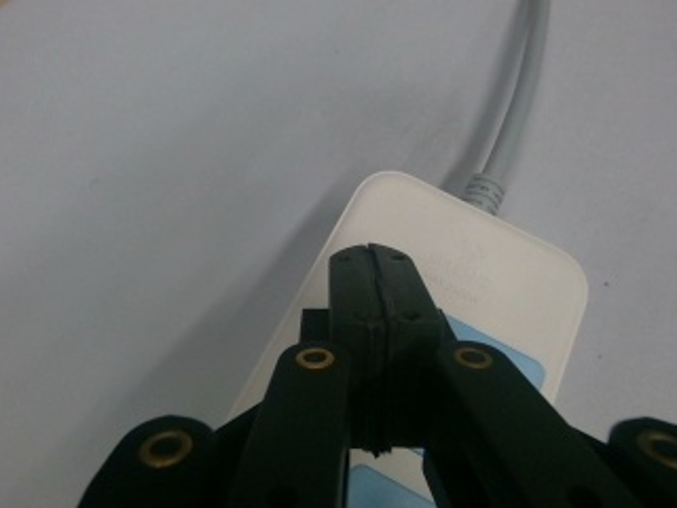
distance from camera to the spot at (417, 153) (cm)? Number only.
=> 17.0
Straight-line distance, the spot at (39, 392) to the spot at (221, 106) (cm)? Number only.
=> 11.3
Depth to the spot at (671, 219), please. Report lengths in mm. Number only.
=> 170
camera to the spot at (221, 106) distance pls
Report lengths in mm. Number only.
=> 169
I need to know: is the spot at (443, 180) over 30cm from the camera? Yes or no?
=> no
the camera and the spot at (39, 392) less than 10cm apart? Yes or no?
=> no
